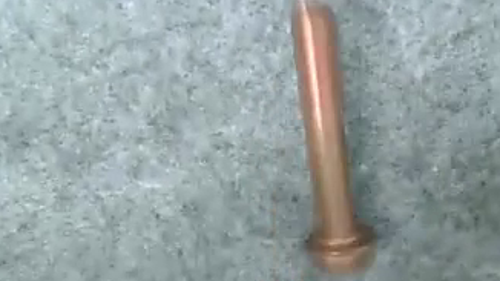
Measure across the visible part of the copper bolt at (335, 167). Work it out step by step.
Real size ≈ 7.2 cm
Opposite edges: (323, 5), (343, 271)
Size in the image = sqrt((343 - 323)^2 + (271 - 5)^2) = 267 px
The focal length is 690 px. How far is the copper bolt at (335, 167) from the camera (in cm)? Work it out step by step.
Depth = focal length * real size / size in the image = 690 * 7.2 / 267 = 18.6 cm
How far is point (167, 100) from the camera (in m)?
0.179
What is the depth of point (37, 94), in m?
0.174
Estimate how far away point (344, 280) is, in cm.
20.7
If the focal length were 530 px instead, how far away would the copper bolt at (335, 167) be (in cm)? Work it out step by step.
Depth = focal length * real size / size in the image = 530 * 7.2 / 267 = 14.3 cm
